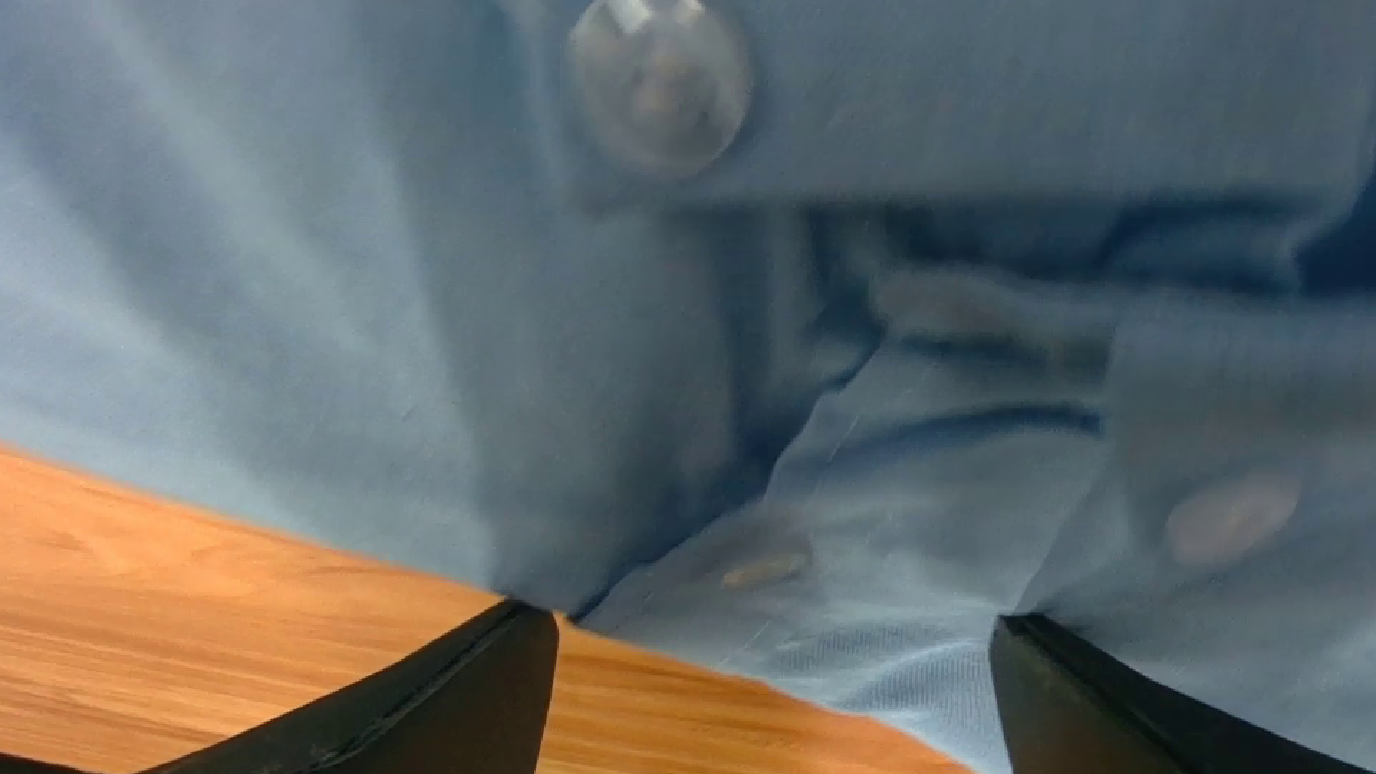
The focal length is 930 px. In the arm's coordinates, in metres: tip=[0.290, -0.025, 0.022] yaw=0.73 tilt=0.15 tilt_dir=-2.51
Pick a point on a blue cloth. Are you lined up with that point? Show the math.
Blue cloth: at (385, 336)
Spot straight below the gripper: (778, 602)
Offset right in the picture ≈ -0.057 m
Offset up in the picture ≈ 0.043 m
Picture right, in the arm's axes = (cos(yaw), sin(yaw)) = (cos(0.73), sin(0.73)) = (0.745, 0.667)
Picture up, in the arm's axes = (-sin(yaw), cos(yaw)) = (-0.667, 0.745)
Move = offset right × picture right + offset up × picture up = -0.057 × (0.745, 0.667) + 0.043 × (-0.667, 0.745) = (-0.071, -0.006) m
Goal = tip + move = (0.290, -0.025) + (-0.071, -0.006) = (0.219, -0.031) m
Length of the move = √((-0.071)² + (-0.006)²) = 0.071 m
Lined up (within 0.02 m)? 0.071 ≥ 0.02, so no
